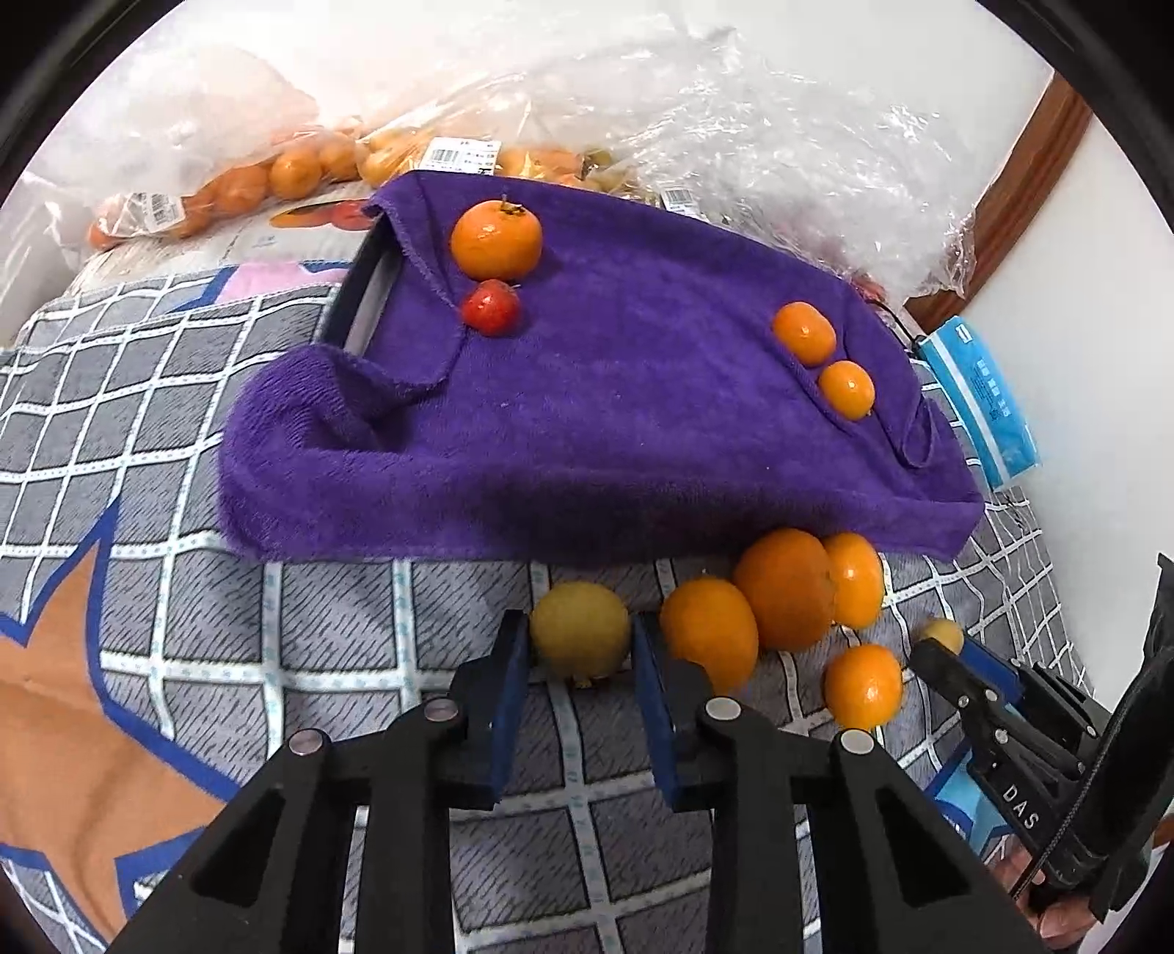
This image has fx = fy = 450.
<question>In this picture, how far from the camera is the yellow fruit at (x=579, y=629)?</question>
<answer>4.3 in.</answer>
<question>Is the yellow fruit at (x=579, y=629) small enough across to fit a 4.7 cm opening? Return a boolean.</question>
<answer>True</answer>
